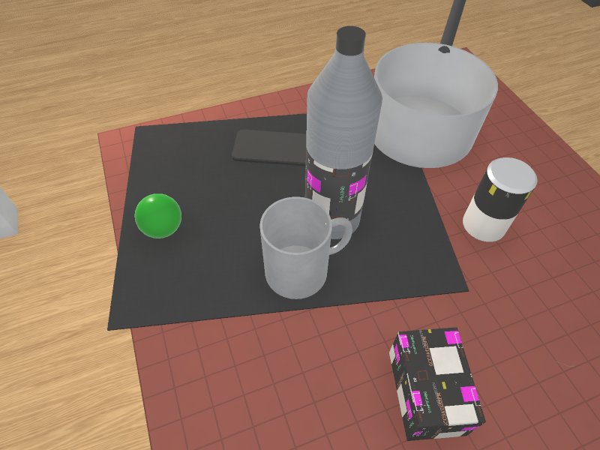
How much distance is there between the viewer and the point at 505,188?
600 mm

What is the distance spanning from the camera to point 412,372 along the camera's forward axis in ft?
1.658

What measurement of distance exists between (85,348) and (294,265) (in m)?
1.252

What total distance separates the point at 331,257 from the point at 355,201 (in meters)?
0.096

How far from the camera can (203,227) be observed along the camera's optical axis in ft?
2.311

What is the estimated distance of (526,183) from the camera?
1.978ft

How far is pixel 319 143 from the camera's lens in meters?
0.547

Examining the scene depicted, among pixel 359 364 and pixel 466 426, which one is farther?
pixel 359 364

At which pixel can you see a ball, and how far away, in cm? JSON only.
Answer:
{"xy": [157, 216], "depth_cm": 64.3}

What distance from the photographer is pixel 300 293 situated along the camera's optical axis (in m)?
0.620

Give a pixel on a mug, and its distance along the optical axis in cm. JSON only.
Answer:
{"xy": [298, 235], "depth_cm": 66.0}

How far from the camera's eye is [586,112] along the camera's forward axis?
2.255m

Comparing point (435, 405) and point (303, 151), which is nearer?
point (435, 405)

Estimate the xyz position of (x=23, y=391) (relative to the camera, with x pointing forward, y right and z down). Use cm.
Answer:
(143.7, -87.7, 53.0)

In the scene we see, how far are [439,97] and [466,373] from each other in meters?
0.565

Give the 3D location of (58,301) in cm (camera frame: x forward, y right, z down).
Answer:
(162.4, -86.8, 27.6)

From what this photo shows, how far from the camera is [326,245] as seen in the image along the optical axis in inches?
22.12

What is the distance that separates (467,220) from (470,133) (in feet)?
0.496

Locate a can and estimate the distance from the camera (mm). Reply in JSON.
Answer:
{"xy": [499, 199], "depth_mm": 616}

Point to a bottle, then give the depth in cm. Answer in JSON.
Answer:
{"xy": [342, 130], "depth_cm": 51.7}

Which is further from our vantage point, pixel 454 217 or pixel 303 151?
pixel 303 151
